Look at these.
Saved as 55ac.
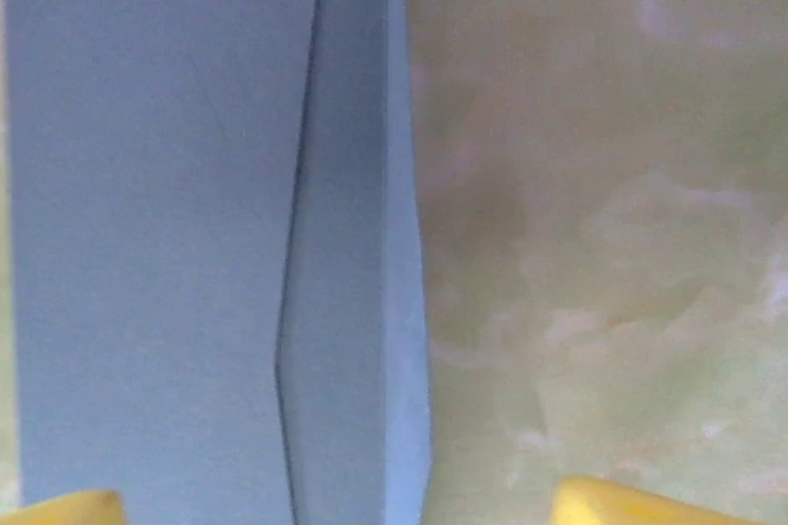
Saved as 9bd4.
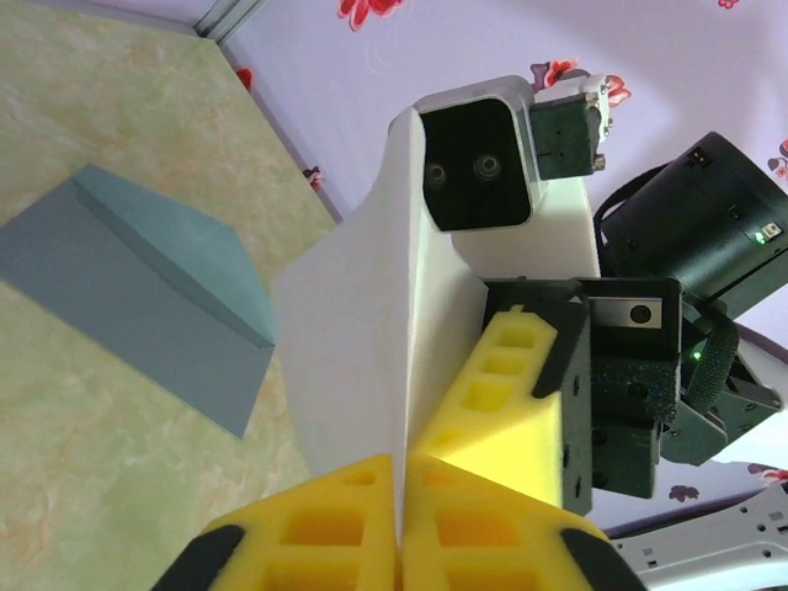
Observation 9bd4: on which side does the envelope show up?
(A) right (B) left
(B) left
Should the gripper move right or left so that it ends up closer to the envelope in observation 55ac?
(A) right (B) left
(B) left
